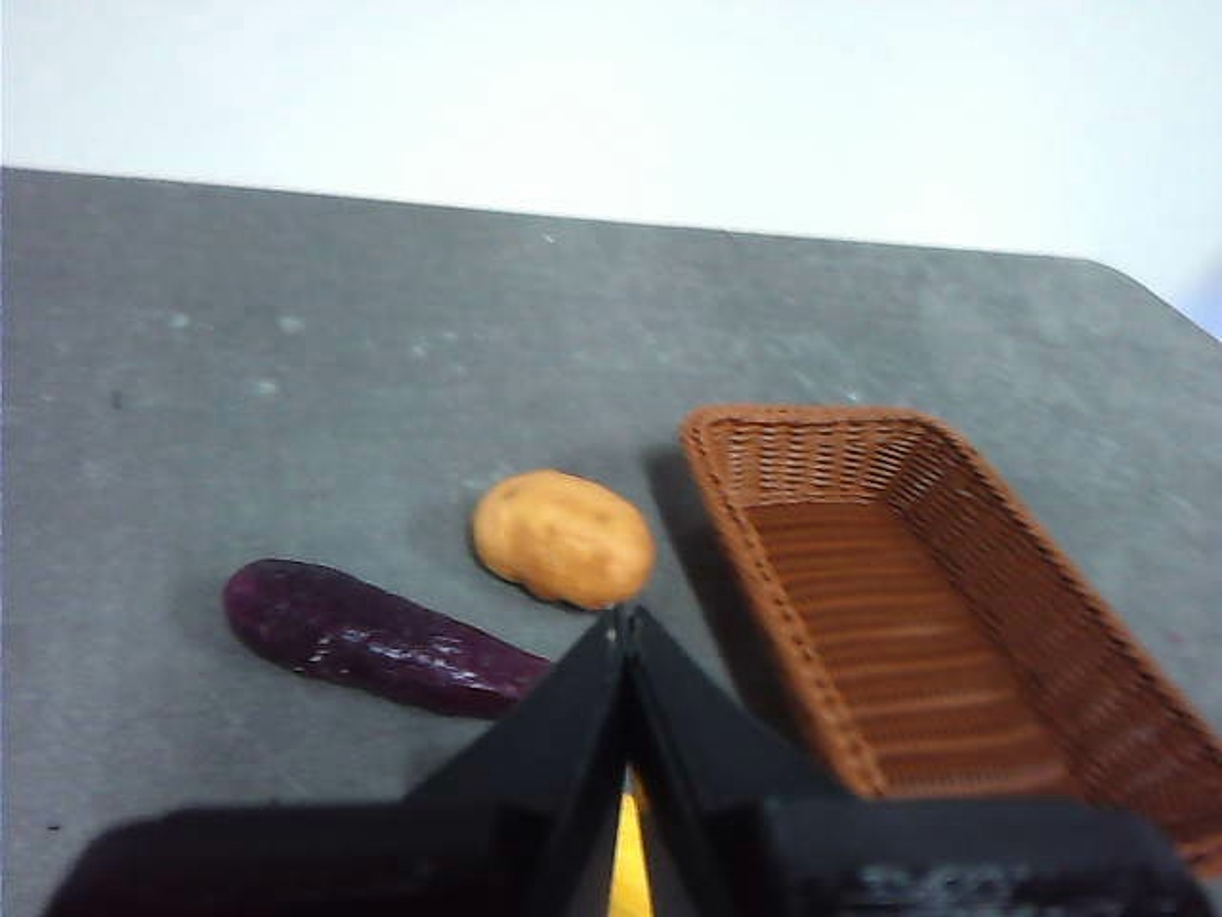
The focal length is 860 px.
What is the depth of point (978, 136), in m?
0.886
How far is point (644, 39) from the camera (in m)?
0.713
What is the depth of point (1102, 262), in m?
1.075
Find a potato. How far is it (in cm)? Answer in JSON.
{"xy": [562, 537], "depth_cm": 40.9}
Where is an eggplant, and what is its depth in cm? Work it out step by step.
Position in the image: (371, 639)
Edge pixels: (362, 688), (397, 597)
Size in the image = sqrt((397 - 362)^2 + (688 - 597)^2) = 97 px
Real size: about 3.9 cm
Distance = focal length * real size / size in the image = 860 * 3.9 / 97 = 34.6 cm
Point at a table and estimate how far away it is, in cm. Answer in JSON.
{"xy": [285, 383], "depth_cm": 52.0}
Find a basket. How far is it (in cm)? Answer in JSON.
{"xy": [915, 595], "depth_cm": 50.4}
